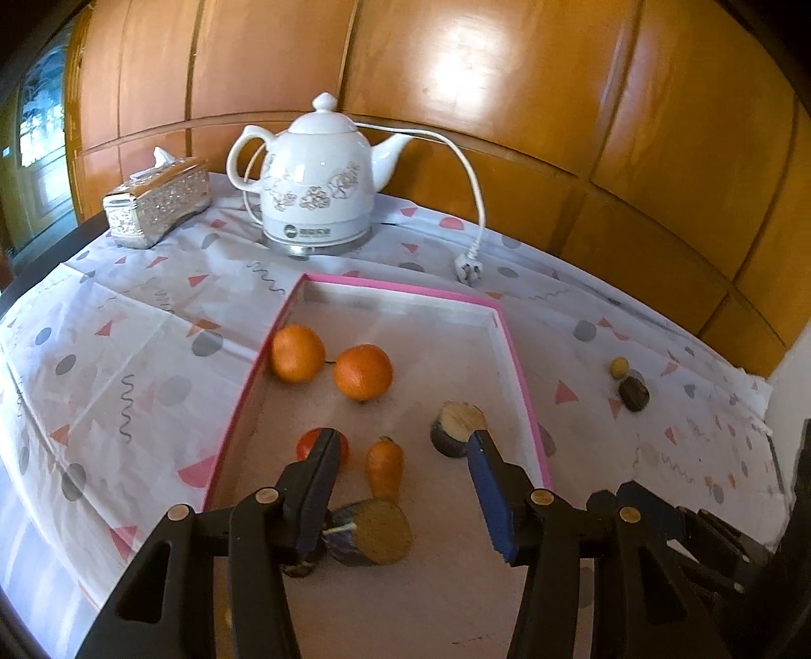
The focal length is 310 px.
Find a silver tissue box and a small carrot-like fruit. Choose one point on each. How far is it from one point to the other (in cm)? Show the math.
Silver tissue box: pixel (158, 197), depth: about 30.9 cm
Small carrot-like fruit: pixel (384, 459), depth: about 16.9 cm
Offset in the image plane: about 45.1 cm
Depth offset = 30.9 - 16.9 = 14.0 cm
Distance = sqrt(offset in the image plane^2 + depth offset^2) = sqrt(45.1^2 + 14.0^2) = 47.2 cm
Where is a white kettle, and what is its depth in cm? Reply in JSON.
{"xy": [322, 175], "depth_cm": 28.8}
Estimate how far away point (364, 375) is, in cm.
19.7
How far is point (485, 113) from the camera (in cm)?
32.9
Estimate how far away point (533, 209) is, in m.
0.407
